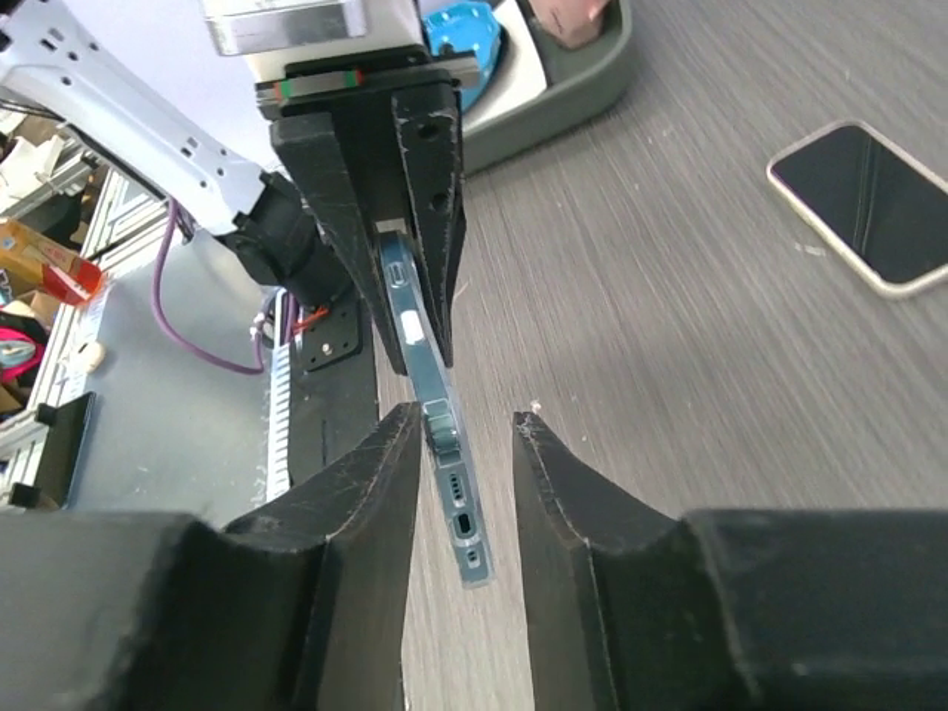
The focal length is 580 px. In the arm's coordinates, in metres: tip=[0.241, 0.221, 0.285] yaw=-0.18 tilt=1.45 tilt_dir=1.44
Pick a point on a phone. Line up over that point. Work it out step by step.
Phone: pixel (877, 206)
Where the gripper would land: (650, 600)
Gap right in the picture ≈ 0.199 m
Gap up in the picture ≈ 0.240 m
Picture right, in the arm's axes = (cos(yaw), sin(yaw)) = (cos(-0.18), sin(-0.18)) = (0.984, -0.179)
Picture up, in the arm's axes = (-sin(yaw), cos(yaw)) = (0.179, 0.984)
Move = gap right × picture right + gap up × picture up = 0.199 × (0.984, -0.179) + 0.240 × (0.179, 0.984) = (0.239, 0.201) m
Goal = tip + move = (0.241, 0.221) + (0.239, 0.201) = (0.480, 0.422) m
Length of the move = √(0.239² + 0.201²) = 0.312 m
Already lined up (within 0.02 m)? 0.312 ≥ 0.02, so no
